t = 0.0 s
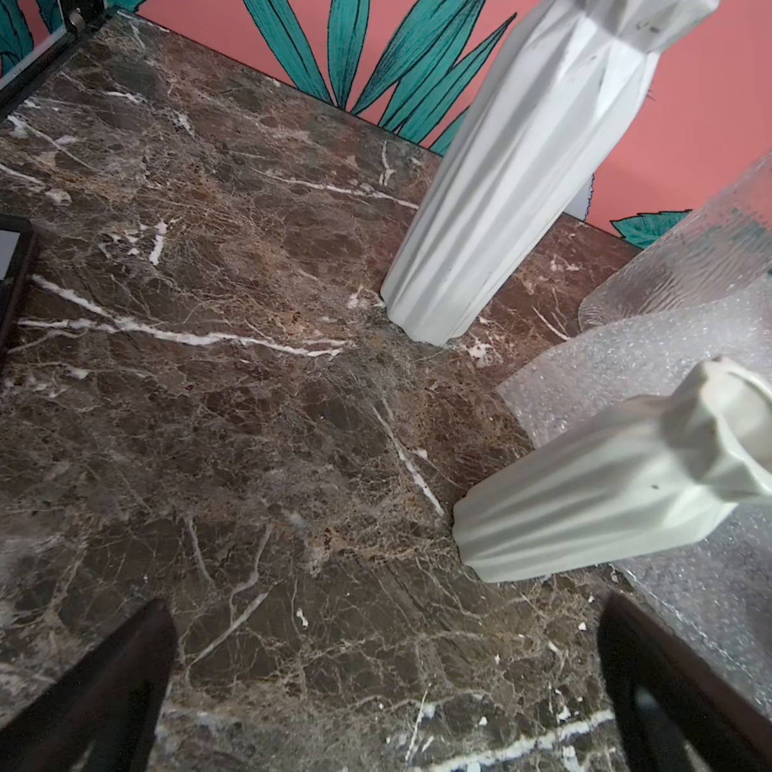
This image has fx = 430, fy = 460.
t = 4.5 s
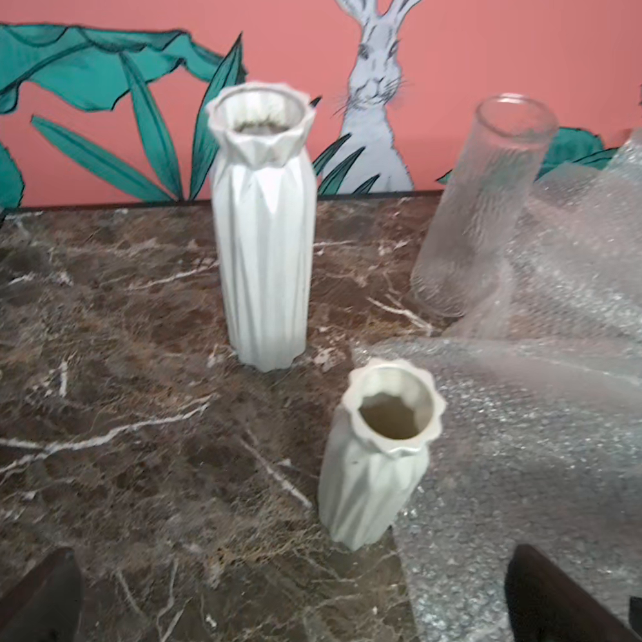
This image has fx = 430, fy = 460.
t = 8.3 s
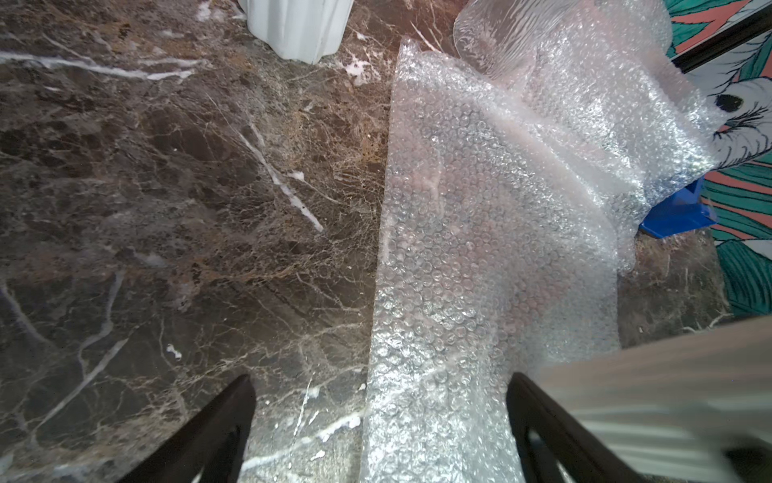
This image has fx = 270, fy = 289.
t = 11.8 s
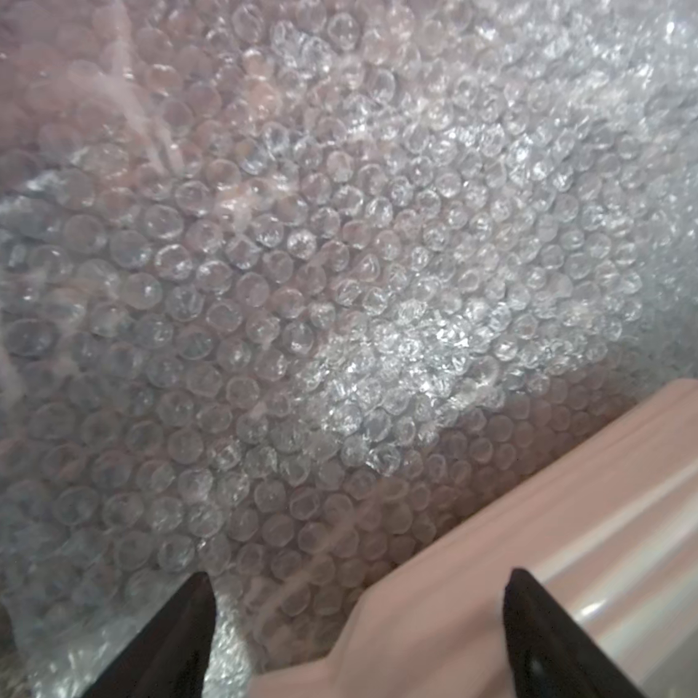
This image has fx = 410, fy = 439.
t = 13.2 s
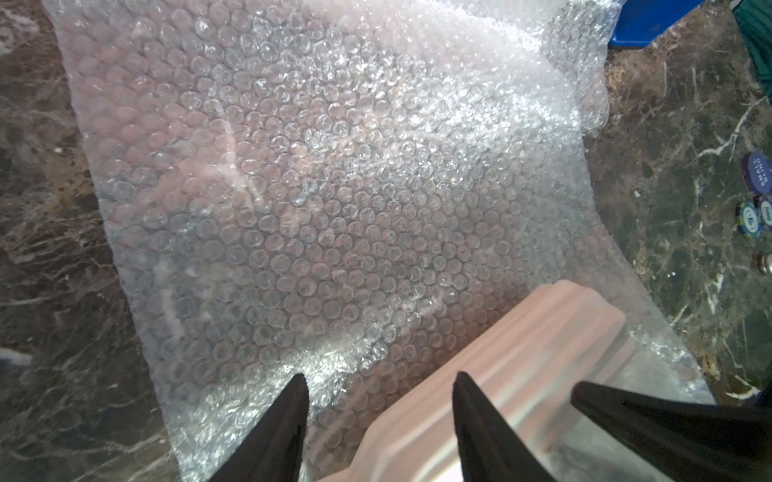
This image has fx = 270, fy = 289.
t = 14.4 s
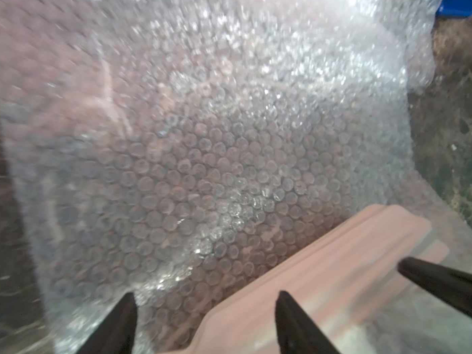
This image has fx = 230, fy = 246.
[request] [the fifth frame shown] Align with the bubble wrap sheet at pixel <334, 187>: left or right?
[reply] left
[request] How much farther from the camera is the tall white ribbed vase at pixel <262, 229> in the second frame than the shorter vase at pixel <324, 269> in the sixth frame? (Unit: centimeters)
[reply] 17.5 centimeters
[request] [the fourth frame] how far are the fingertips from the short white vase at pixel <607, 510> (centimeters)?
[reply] about 7.1 centimeters
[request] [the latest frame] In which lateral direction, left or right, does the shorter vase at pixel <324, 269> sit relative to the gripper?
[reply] right
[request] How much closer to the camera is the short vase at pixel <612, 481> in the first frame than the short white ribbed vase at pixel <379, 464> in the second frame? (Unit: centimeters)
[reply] 5.5 centimeters
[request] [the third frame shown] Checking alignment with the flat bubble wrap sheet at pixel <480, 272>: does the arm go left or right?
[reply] right
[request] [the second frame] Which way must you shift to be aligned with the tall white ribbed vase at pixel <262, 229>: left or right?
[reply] left
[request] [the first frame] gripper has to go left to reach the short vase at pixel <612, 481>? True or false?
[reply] false
